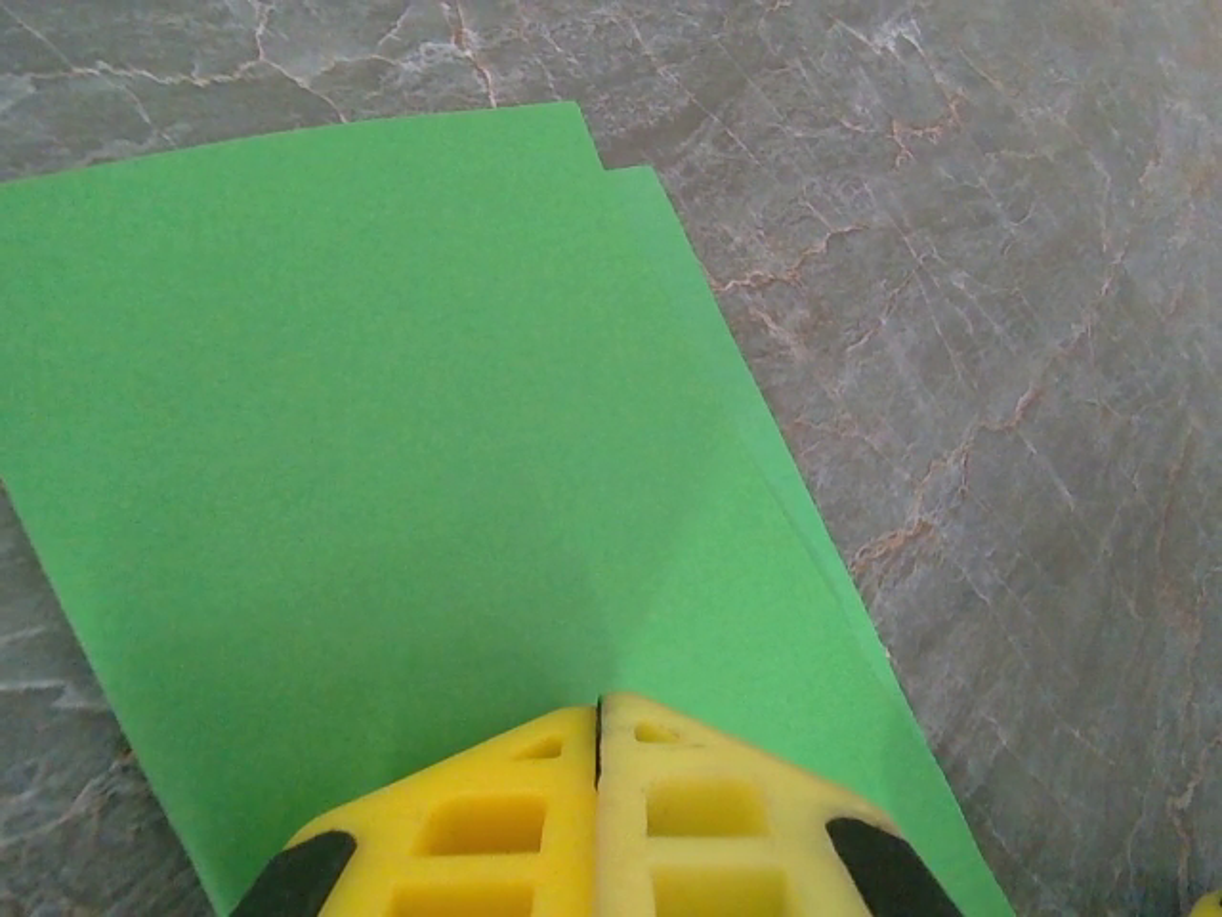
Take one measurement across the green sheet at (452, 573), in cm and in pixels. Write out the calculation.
Actual size: about 10.0 cm
Edge pixels: (128, 730), (769, 422)
Size in pixels = sqrt((769 - 128)^2 + (730 - 422)^2) = 711 px
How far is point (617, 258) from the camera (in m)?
0.123
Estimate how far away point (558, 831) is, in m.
0.063
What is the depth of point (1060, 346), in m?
0.190
